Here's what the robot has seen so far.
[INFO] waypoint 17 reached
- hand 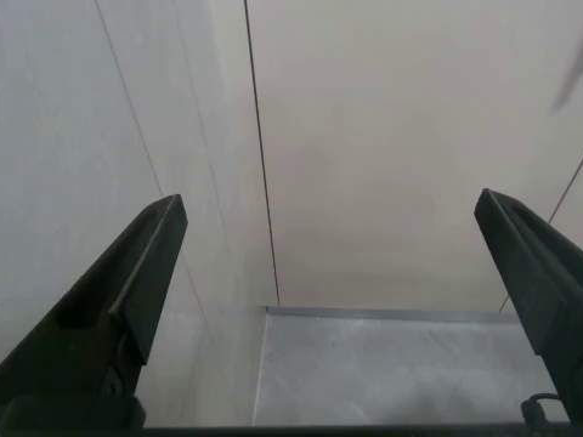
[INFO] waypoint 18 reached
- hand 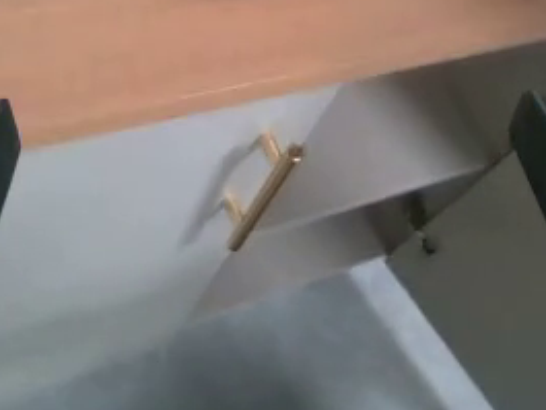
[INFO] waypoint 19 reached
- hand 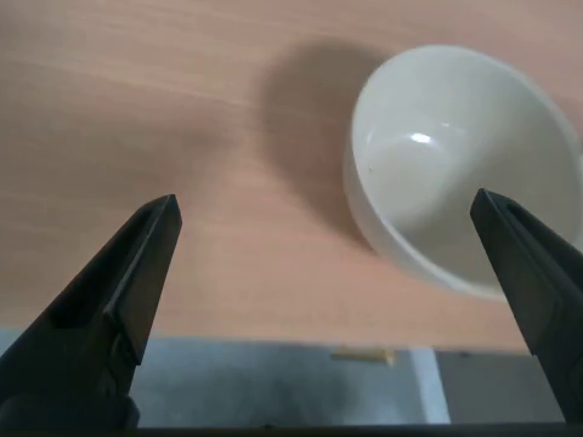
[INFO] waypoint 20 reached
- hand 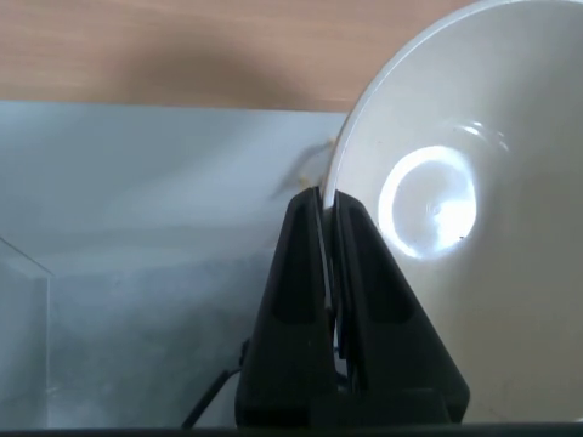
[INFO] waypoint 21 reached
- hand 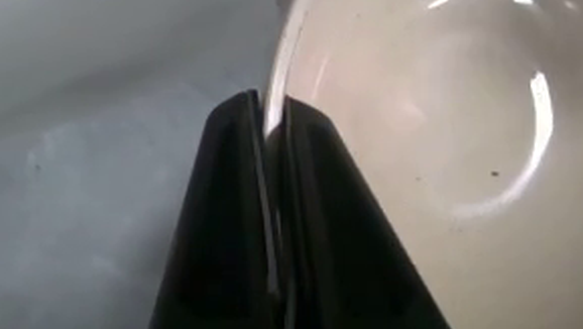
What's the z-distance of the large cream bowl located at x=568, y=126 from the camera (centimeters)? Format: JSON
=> {"value_cm": 18.6}
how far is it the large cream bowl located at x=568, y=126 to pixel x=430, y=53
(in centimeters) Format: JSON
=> {"value_cm": 4.3}
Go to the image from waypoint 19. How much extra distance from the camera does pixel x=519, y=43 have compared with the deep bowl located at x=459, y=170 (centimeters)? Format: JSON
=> {"value_cm": 6.6}
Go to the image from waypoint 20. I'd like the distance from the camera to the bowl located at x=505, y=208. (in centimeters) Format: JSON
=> {"value_cm": 17.2}
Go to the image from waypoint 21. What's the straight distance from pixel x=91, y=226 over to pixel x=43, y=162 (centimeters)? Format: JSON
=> {"value_cm": 8.9}
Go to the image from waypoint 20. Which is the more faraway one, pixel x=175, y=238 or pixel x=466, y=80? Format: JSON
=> {"value": "pixel x=175, y=238"}
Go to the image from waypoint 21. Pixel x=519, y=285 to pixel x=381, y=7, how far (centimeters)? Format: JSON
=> {"value_cm": 8.2}
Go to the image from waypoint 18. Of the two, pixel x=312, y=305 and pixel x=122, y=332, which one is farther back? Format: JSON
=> {"value": "pixel x=312, y=305"}
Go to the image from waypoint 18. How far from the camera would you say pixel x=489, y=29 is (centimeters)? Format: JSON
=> {"value_cm": 33.0}
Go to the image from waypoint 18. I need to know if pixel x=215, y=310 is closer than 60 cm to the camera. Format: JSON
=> {"value": false}
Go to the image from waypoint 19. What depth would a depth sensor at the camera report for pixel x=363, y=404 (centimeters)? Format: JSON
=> {"value_cm": 96.2}
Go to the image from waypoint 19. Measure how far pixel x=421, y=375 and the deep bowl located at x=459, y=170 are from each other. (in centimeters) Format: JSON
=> {"value_cm": 92.0}
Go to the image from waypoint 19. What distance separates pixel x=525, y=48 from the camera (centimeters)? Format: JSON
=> {"value_cm": 31.1}
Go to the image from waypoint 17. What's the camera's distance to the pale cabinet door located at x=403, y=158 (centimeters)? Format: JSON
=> {"value_cm": 48.8}
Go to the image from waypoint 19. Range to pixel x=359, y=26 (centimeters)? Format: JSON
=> {"value_cm": 26.6}
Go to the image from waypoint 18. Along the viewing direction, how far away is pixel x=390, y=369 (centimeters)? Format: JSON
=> {"value_cm": 111.2}
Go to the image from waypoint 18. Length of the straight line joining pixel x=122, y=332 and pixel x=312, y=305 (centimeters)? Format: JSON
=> {"value_cm": 43.9}
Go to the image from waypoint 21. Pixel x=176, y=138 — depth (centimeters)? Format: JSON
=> {"value_cm": 70.5}
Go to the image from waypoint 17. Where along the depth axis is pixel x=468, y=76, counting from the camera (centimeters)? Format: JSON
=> {"value_cm": 41.2}
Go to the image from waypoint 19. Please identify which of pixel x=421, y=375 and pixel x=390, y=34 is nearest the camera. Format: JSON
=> {"value": "pixel x=390, y=34"}
